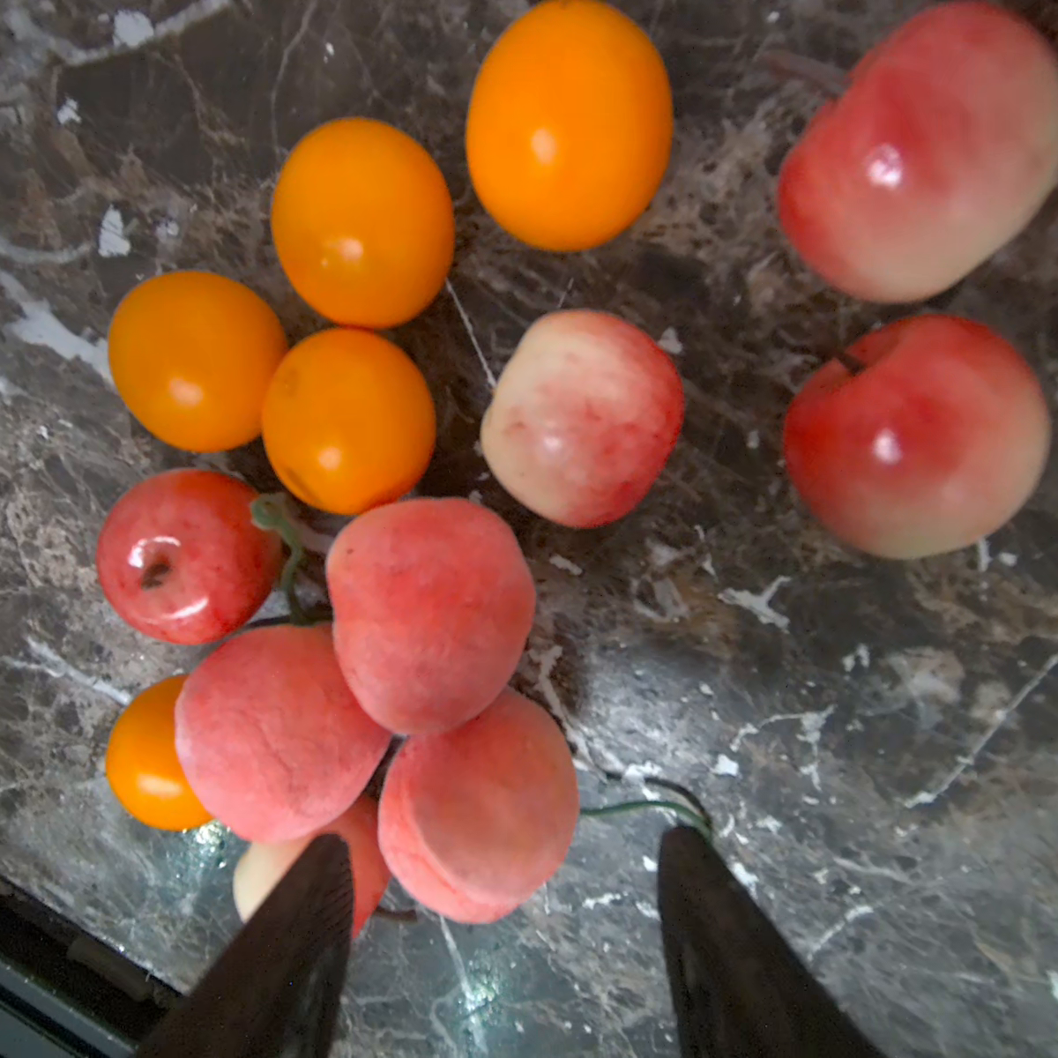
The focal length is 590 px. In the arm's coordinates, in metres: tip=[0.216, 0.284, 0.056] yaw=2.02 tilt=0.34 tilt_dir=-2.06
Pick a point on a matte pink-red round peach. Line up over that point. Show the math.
Matte pink-red round peach: pixel (428, 578)
Spot straight below the gripper: (522, 814)
Gap right in the image ≈ -0.015 m
Gap up in the image ≈ 0.040 m
Image right, in the arm's axes = (cos(yaw), sin(yaw)) = (cos(2.02), sin(2.02)) = (-0.434, 0.901)
Image up, in the arm's axes = (-sin(yaw), cos(yaw)) = (-0.901, -0.434)
Move = gap right × image right + gap up × image up = -0.015 × (-0.434, 0.901) + 0.040 × (-0.901, -0.434) = (-0.030, -0.031) m
Target = tip + move = (0.216, 0.284) + (-0.030, -0.031) = (0.186, 0.253) m
Distance to move = √((-0.030)² + (-0.031)²) = 0.043 m
Lined up before the move (within 0.02 m)? 0.043 ≥ 0.02, so no
